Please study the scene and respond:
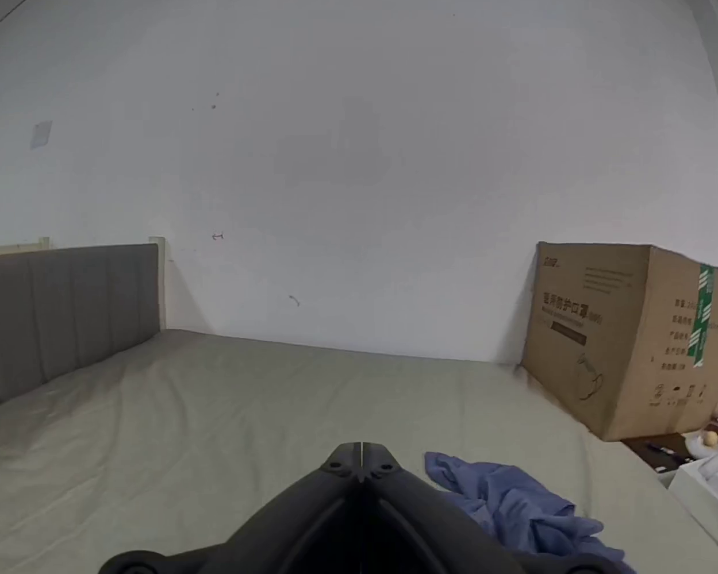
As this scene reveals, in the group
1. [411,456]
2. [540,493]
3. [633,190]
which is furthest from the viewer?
[633,190]

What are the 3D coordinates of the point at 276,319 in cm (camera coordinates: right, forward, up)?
(-32.1, 123.7, -12.3)

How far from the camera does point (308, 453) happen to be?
21.99 inches

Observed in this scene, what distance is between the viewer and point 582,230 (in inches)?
44.20

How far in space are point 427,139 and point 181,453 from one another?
121.0cm

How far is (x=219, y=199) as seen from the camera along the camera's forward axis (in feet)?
3.917

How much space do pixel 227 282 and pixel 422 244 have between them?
0.768 m

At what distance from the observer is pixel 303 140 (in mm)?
1152

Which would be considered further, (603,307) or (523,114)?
(523,114)

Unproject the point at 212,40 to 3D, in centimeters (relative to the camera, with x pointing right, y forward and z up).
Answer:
(-65.4, 110.2, 111.3)

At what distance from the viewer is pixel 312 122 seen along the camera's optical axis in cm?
114.1

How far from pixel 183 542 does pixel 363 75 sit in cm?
143.3

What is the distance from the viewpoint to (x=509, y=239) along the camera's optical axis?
1152 millimetres

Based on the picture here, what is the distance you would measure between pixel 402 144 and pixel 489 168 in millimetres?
340

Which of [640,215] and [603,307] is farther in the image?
[640,215]

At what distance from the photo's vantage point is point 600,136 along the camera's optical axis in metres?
1.061

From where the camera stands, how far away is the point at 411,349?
1.221 metres

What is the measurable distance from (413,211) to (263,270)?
0.601 metres

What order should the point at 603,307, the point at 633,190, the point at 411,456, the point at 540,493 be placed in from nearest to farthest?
the point at 540,493 → the point at 411,456 → the point at 603,307 → the point at 633,190

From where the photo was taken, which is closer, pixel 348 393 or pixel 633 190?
pixel 348 393

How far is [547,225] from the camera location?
1133 millimetres

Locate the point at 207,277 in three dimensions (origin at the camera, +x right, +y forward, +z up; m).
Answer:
(-0.610, 1.233, 0.042)

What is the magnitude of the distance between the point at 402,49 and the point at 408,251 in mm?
831
